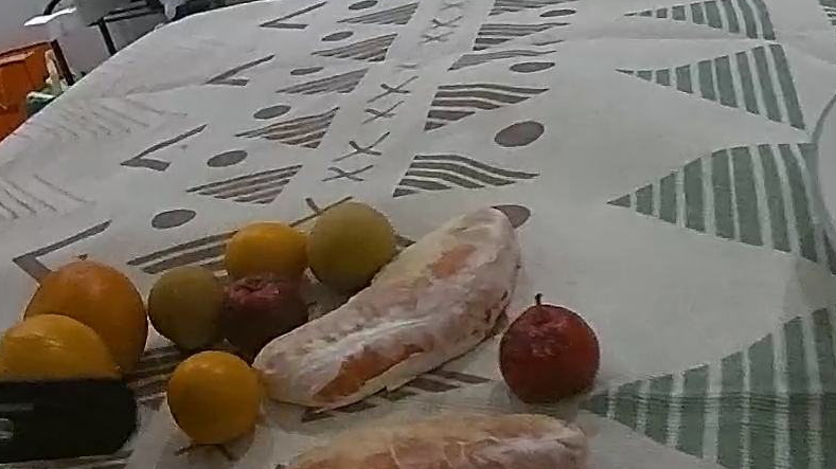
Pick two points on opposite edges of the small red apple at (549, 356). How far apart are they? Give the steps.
Physical size ≈ 2.6 cm
Edges: (502, 333), (595, 379)
Apparent size = √((595 − 502)² + (379 − 333)²) = 104 px
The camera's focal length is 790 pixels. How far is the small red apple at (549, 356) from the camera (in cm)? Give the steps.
Depth = focal length × physical size / apparent size = 790 × 2.6 / 104 = 19.8 cm
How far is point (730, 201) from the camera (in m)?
0.235
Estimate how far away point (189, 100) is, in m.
0.402
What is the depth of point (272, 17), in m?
0.489
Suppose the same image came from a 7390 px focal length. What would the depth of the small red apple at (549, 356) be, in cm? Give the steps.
Depth = focal length × physical size / apparent size = 7390 × 2.6 / 104 = 184.8 cm
